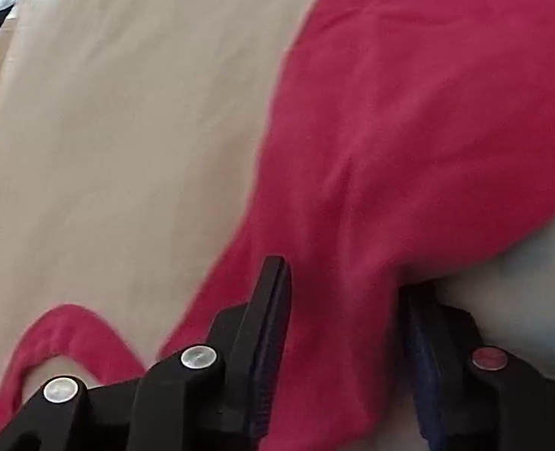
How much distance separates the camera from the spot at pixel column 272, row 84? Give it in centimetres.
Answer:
It's 18.7cm away.
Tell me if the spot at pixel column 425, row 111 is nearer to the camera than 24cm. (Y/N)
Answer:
Y.
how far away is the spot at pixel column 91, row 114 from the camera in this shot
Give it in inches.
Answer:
Somewhere near 11.4in.
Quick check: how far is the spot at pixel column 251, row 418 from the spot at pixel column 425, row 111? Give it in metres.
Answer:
About 0.080m apart.
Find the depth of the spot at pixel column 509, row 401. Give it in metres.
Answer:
Its depth is about 0.065m.
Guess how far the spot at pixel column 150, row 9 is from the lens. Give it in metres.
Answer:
It's 0.290m away.
